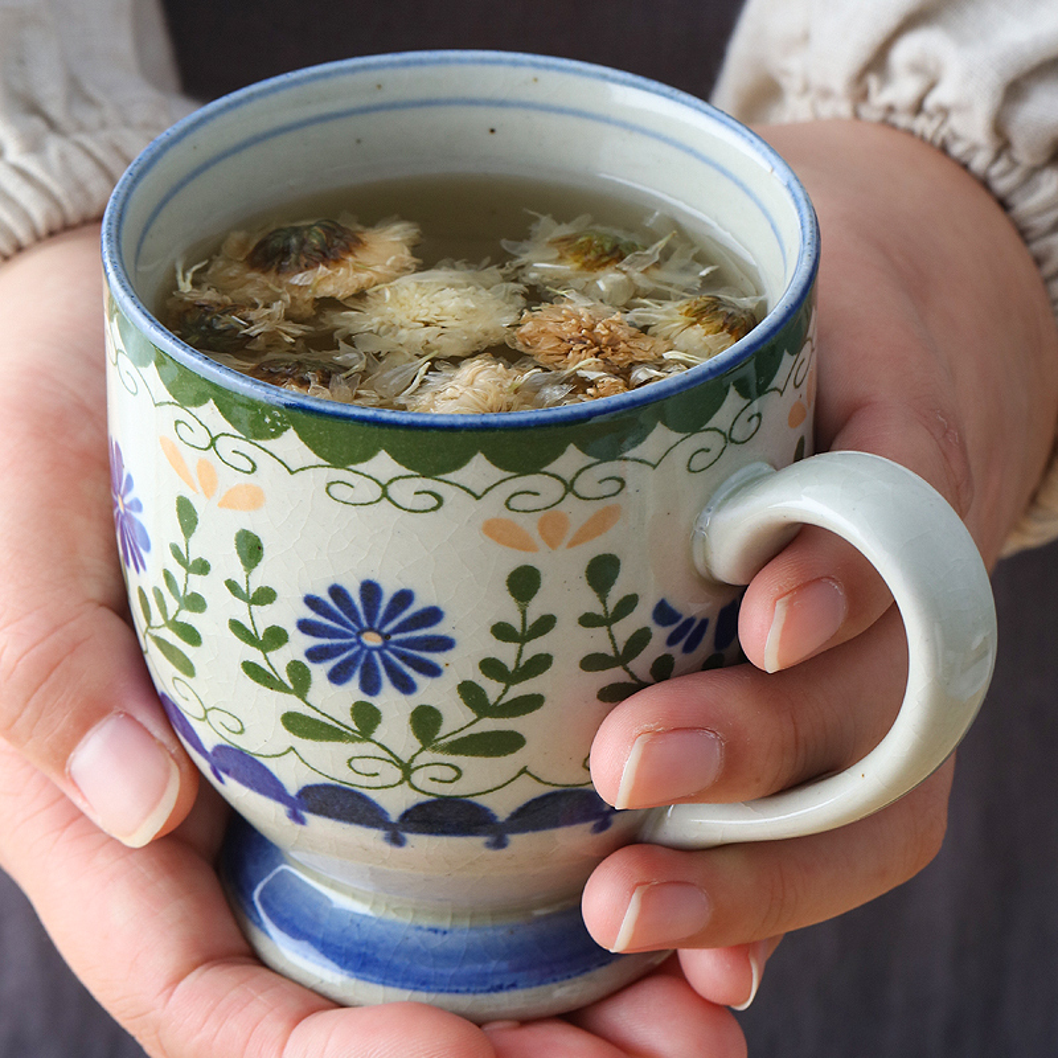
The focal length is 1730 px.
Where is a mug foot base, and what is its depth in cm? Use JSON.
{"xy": [415, 950], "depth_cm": 24.6}
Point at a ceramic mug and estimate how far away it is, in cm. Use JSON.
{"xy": [480, 549], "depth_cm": 19.1}
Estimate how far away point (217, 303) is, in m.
0.23
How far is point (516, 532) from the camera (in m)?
0.19
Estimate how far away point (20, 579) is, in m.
0.25
